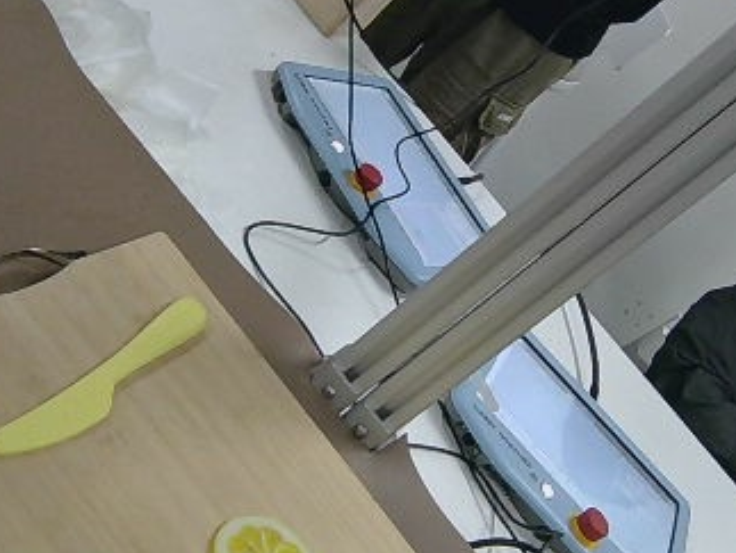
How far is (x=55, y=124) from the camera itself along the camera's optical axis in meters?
0.684

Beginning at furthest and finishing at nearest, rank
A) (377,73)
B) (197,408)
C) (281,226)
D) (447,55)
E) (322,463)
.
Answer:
(447,55)
(377,73)
(281,226)
(322,463)
(197,408)

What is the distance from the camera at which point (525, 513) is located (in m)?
0.956

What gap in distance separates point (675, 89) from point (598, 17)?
1082mm

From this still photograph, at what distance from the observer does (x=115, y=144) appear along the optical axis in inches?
28.07

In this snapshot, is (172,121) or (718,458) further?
(718,458)

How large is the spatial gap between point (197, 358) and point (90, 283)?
7.3 cm

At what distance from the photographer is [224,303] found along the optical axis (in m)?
0.681

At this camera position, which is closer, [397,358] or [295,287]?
[397,358]

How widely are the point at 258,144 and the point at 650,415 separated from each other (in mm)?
594

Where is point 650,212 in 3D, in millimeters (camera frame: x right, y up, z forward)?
(157, 35, 575)

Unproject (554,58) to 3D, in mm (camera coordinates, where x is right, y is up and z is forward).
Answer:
(296, 347, 1641)

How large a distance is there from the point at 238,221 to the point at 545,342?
424 millimetres

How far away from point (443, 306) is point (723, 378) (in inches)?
36.26

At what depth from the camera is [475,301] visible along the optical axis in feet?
2.067

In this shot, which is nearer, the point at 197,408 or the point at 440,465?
the point at 197,408

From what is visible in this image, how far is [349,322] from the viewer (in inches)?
38.14

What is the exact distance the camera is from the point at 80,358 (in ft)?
1.823

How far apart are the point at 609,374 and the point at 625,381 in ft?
0.111

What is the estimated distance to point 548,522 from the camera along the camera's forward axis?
944 mm

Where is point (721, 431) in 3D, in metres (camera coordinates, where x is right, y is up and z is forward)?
(0.473, -0.208, 1.392)

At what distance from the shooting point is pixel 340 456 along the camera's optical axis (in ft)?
2.166

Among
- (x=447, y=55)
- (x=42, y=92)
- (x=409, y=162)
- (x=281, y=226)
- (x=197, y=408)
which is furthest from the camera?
(x=447, y=55)
